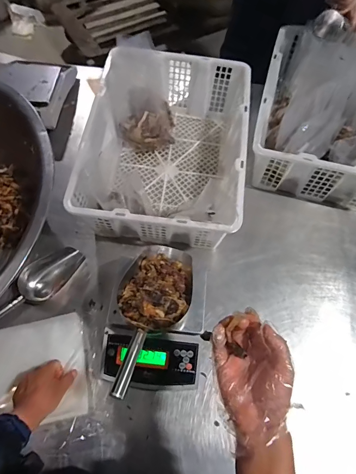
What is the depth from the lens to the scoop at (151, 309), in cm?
59.1
